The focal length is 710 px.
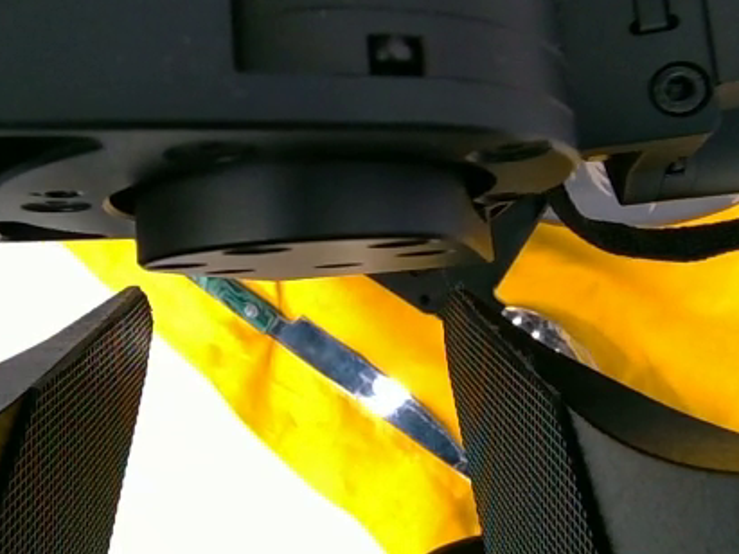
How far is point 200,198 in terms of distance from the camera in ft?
0.212

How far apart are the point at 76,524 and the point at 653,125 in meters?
0.101

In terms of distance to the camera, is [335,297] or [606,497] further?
[335,297]

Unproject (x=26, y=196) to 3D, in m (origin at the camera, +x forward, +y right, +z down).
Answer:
(0.065, -0.033, -0.008)

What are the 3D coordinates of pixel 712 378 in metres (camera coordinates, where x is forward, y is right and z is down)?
(0.300, 0.138, 0.040)

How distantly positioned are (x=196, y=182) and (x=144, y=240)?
0.039 feet

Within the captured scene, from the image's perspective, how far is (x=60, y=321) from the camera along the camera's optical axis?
0.367 meters

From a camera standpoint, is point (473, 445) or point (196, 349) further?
point (196, 349)

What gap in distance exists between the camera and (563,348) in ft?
1.001

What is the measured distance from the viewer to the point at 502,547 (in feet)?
0.365

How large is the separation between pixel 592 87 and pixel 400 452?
24.9 centimetres

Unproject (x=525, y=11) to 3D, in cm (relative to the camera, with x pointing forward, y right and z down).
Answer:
(6.4, 1.4, -2.4)

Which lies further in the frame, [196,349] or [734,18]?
[196,349]

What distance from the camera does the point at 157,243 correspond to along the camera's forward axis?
0.229ft

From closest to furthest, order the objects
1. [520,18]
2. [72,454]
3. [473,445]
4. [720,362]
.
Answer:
[520,18] → [72,454] → [473,445] → [720,362]

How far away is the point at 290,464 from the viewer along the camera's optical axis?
0.336 metres

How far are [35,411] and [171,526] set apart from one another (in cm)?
29.2

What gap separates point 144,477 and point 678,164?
30.7cm

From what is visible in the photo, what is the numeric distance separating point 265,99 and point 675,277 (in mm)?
288

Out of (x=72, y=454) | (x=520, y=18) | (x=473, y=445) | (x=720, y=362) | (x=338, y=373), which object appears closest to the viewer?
(x=520, y=18)

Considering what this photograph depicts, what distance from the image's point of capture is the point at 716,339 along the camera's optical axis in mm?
301

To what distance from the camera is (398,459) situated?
32.8 cm

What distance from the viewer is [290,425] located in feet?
1.104
